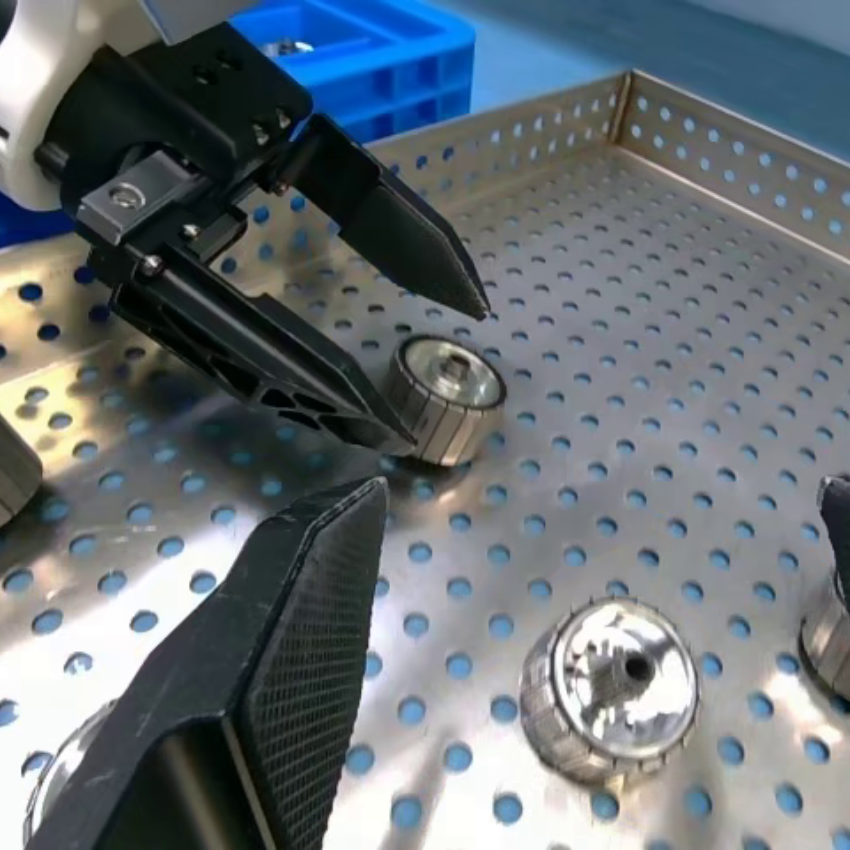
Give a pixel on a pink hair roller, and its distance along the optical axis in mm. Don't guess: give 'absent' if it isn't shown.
absent
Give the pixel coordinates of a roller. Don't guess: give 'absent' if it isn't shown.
x=610, y=687
